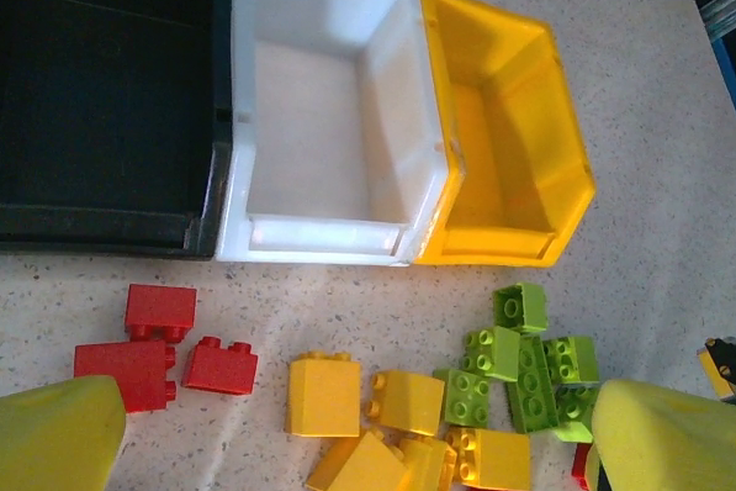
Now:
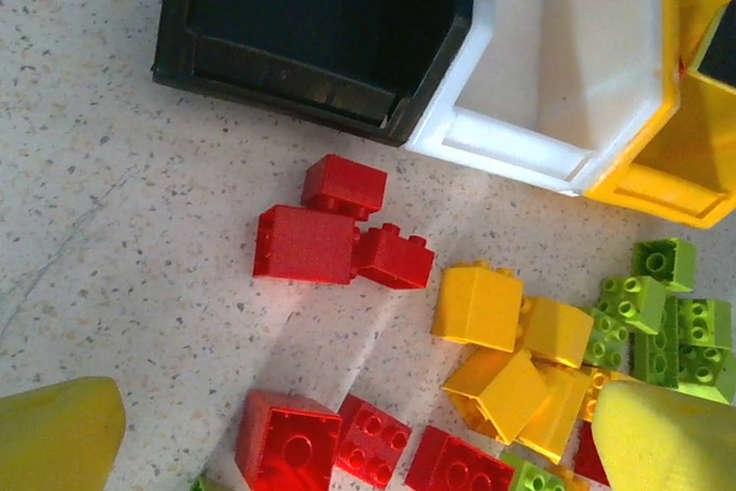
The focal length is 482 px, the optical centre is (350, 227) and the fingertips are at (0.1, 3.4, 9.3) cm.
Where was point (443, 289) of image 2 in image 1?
[289, 384]
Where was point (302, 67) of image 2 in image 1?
[85, 211]
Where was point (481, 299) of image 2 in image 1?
[313, 391]
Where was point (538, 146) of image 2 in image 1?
[349, 231]
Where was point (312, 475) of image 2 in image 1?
out of view
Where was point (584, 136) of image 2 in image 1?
[401, 210]
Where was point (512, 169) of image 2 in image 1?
[332, 256]
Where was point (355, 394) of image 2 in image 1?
out of view
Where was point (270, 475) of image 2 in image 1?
out of view
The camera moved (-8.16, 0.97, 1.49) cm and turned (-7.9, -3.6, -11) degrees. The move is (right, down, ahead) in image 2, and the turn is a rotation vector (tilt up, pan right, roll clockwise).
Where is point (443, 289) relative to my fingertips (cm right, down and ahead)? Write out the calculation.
Match in image 1: (289, 384)
Lens distortion: small
Without the rotation = (289, 384) rotated by (7.9, 3.6, 11) degrees = (299, 302)
Disparity in x = 299 - 443 = -144 px
Pixels from centre = 299 - 350 = -51 px
Depth = (focal length × move right - pixels from centre × move ahead) / disparity = (482 × (-8.16) - (-51) × 1.49) / (-144) = (-3933.12 - (-75.99)) / (-144) = -3857.13 / (-144) = 26.8 cm
Right of the camera = (x - centre x) × depth / focal length = (443 - 350) × 26.8 / 482 = 5.2 cm
Down from the camera = (y - centre y) × depth / focal length = (289 - 227) × 26.8 / 482 = 3.4 cm
Offset = (right, down, depth) - fingertips = (5.2, 3.4, 26.8) - (0.1, 3.4, 9.3) = (5.1, 0.0, 17.5) cm
Would closing now pinch that exact spot? no
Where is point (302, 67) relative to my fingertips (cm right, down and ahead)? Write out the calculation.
Match in image 1: (85, 211)
Lens distortion: small
Without the rotation = (85, 211) rotated by (7.9, 3.6, 11) degrees = (132, 98)
Disparity in x = 132 - 302 = -170 px
Pixels from centre = 132 - 350 = -218 px
Depth = (focal length × move right - pixels from centre × move ahead) / disparity = (482 × (-8.16) - (-218) × 1.49) / (-170) = (-3933.12 - (-324.82)) / (-170) = -3608.3 / (-170) = 21.2 cm
Right of the camera = (x - centre x) × depth / focal length = (302 - 350) × 21.2 / 482 = -2.1 cm
Down from the camera = (y - centre y) × depth / focal length = (67 - 227) × 21.2 / 482 = -7.0 cm
Offset = (right, down, depth) - fingertips = (-2.1, -7.0, 21.2) - (0.1, 3.4, 9.3) = (-2.2, -10.4, 11.9) cm
Would closing now pinch that exact spot? no
